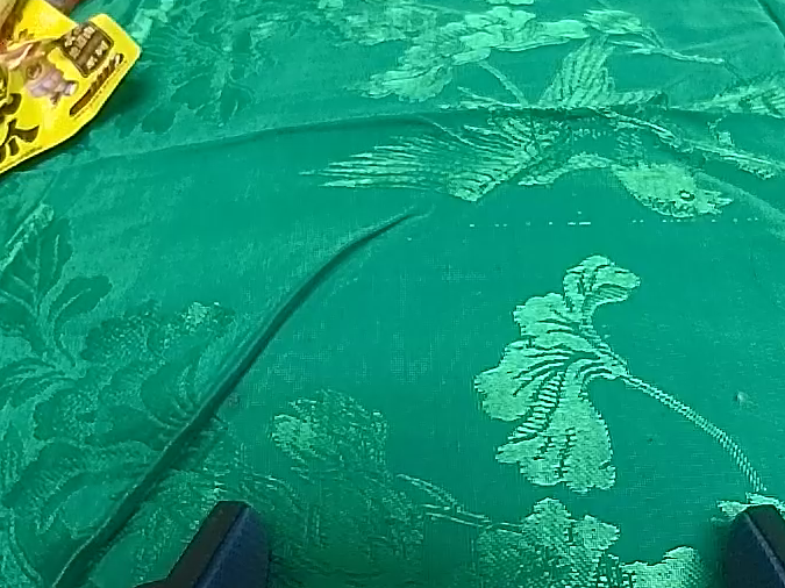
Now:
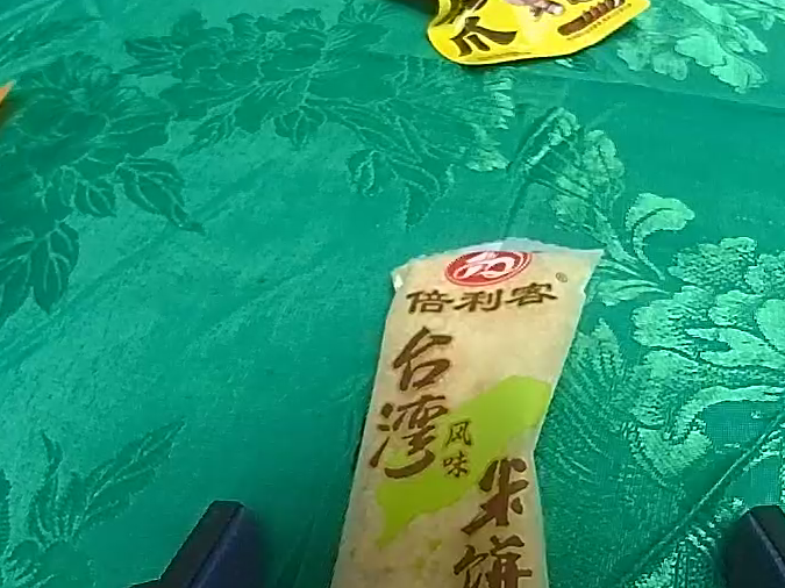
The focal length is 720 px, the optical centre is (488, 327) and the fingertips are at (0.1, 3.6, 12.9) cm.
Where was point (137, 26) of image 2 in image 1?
out of view
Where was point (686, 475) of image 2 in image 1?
[46, 564]
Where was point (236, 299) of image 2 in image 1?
out of view
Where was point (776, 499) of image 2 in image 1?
[125, 577]
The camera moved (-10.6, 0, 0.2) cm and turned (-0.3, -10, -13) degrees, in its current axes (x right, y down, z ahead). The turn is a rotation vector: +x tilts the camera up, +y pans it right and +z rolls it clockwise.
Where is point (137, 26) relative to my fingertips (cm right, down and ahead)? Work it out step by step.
Same point in image 1: out of view, so can't triangulate
Estimated depth ≈ 24.0 cm
Right of the camera ≈ -13.8 cm
Down from the camera ≈ -11.8 cm
From the fingertips = (right, down, depth) − fingertips = (-13.8, -11.8, 24.0) − (0.1, 3.6, 12.9) = (-13.9, -15.4, 11.1) cm
Would closing now pinch that exact spot? no
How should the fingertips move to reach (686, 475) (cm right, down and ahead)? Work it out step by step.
Same point in image 1: (46, 564)
Lens distortion: too large to triangulate
Estimated depth ≈ 12.6 cm
Right of the camera ≈ 3.6 cm
Down from the camera ≈ 2.7 cm
From the fingertips = (right, down, depth) − fingertips = (3.6, 2.7, 12.6) − (0.1, 3.6, 12.9) = (3.5, -0.9, -0.3) cm
Would closing now pinch that exact spot? maybe
